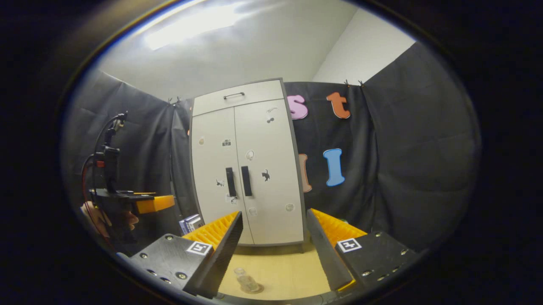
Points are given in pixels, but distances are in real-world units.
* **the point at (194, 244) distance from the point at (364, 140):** 122.3 centimeters
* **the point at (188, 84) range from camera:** 191.8 centimeters
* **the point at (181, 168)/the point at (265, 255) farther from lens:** the point at (181, 168)
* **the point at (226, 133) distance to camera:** 62.1 centimeters
